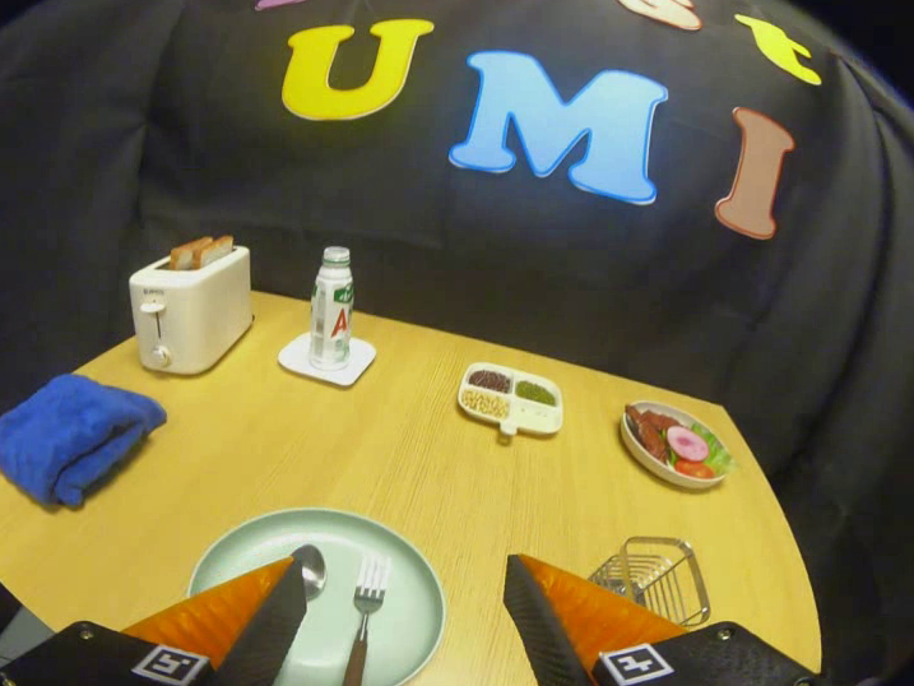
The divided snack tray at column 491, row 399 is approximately 0.135 m in width.
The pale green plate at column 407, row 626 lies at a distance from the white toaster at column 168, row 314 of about 0.424 m.
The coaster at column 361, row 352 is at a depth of 0.549 m.
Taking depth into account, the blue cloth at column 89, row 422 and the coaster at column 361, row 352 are 0.359 m apart.
